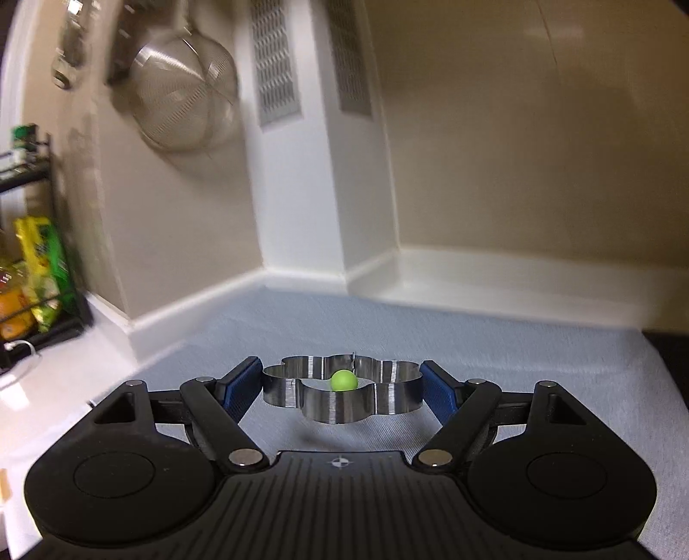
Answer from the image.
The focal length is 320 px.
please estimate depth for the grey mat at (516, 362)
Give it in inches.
Around 8.7 in.
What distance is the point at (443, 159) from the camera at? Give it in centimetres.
That's 39.0 cm.
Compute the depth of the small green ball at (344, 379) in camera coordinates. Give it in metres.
About 0.123 m.
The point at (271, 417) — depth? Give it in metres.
Maybe 0.200 m.
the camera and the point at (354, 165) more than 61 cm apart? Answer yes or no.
No
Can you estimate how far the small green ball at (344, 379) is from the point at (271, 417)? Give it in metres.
That's roughly 0.104 m.
